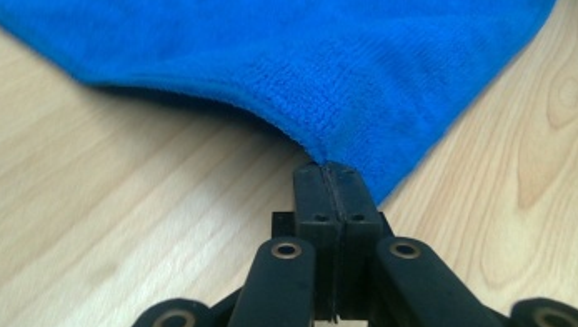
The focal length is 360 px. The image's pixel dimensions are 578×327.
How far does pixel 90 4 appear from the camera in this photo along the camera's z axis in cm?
16.2

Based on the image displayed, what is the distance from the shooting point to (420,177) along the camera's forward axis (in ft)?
0.520

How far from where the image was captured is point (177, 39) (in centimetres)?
16.2

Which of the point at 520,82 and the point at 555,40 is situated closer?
the point at 520,82

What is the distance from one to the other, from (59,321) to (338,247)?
0.093m

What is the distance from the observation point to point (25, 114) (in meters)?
0.136

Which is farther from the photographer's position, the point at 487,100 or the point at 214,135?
the point at 487,100

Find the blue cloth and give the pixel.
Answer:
(282,39)

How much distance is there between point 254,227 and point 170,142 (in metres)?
0.047

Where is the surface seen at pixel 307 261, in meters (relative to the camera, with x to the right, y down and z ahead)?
(0.004, 0.019, 0.069)

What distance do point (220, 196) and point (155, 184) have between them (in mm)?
24

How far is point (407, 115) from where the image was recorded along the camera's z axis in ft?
0.527

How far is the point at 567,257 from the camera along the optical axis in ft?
0.512

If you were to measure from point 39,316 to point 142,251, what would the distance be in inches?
1.36

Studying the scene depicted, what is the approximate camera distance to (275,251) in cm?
7.3

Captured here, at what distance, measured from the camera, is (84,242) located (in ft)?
0.396

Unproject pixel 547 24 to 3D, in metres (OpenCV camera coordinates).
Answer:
(0.161, -0.087, 0.228)

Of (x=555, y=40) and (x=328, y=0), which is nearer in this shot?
(x=328, y=0)
